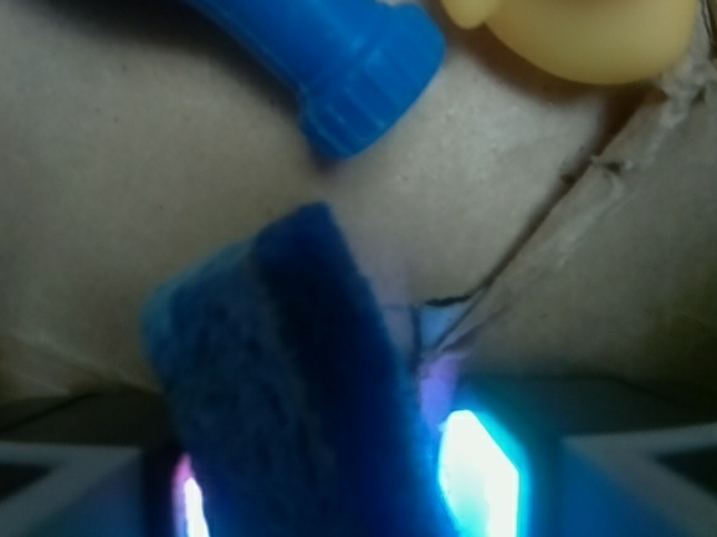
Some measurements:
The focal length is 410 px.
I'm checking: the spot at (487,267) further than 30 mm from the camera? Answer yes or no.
yes
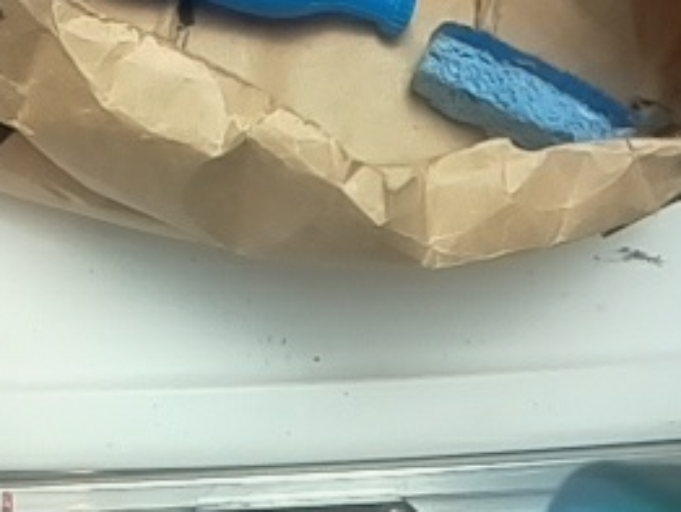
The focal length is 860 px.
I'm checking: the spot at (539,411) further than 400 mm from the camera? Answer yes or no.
no
